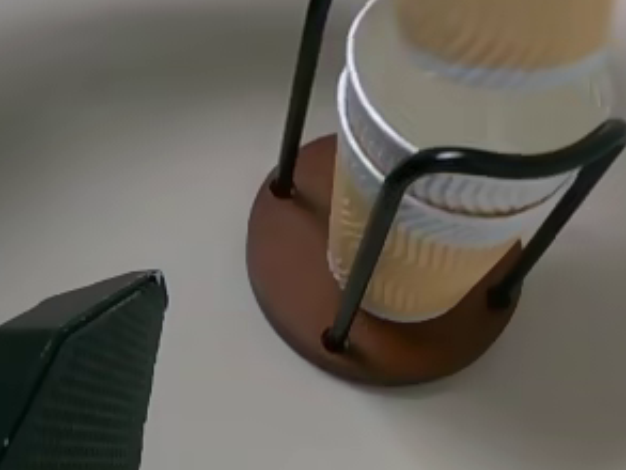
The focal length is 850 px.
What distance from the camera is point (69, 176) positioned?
0.321m

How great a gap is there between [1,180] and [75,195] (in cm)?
2.7

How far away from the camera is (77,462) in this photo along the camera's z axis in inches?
3.01

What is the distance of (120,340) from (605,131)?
0.148 metres

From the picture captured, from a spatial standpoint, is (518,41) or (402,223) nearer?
(518,41)

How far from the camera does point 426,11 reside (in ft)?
0.600

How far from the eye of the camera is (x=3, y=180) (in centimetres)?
31.7

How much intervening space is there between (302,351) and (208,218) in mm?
63

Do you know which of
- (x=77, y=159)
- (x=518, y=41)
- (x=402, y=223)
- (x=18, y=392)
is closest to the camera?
(x=18, y=392)

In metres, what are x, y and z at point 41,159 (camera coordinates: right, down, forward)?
(-0.101, -0.028, 0.323)

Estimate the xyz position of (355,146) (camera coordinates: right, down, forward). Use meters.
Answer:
(0.011, -0.023, 0.220)

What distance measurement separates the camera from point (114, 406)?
0.087 m

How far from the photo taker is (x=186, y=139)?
33.4 cm

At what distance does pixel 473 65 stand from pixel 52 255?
177 mm

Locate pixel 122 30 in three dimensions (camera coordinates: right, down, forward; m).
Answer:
(-0.079, -0.085, 0.357)

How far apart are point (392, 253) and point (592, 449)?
0.113 m

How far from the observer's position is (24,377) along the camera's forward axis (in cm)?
7.2

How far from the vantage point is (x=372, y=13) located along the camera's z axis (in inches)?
8.57

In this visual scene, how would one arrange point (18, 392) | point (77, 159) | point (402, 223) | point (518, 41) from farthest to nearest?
point (77, 159)
point (402, 223)
point (518, 41)
point (18, 392)

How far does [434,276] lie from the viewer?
25.1 cm

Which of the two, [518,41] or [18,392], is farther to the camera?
[518,41]

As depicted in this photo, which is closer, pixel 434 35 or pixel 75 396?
pixel 75 396

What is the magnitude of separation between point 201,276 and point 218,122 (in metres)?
0.068
